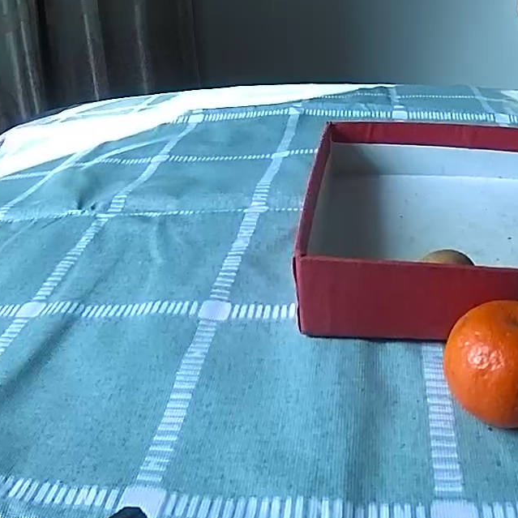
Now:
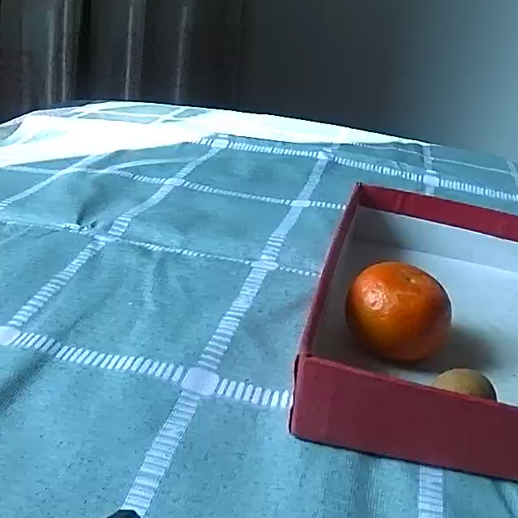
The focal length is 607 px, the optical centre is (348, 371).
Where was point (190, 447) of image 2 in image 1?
[214, 362]
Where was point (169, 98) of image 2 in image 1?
[138, 91]
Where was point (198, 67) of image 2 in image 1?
[159, 62]
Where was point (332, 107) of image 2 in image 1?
[296, 71]
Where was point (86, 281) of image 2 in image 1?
[96, 253]
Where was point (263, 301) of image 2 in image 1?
[259, 239]
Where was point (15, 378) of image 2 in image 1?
[49, 339]
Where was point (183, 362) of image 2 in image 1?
[197, 298]
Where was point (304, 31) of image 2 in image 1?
[256, 5]
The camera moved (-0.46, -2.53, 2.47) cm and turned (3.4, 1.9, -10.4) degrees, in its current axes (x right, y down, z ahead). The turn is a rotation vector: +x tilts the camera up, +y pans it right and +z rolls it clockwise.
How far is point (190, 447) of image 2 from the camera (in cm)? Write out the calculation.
In image 1: (214, 362)
Lens distortion: small
With the camera's turn undone = (214, 362) rotated by (-3.4, -1.9, 10.4) degrees = (193, 372)
Shift in y = 372 − 447 = -75 px
Pixels from centre = 372 − 371 = 1 px
Depth = (focal length × move down − pixels from centre × move ahead) ÷ shift = (607 × (-2.53) − 1 × 2.47) ÷ (-75) = (-1535.71 − 2.47) ÷ (-75) = -1538.18 ÷ (-75) = 20.5 cm
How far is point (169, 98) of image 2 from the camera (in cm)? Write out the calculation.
In image 1: (138, 91)
Lens distortion: too large to triangulate
Depth by eye ≈ 110.6 cm
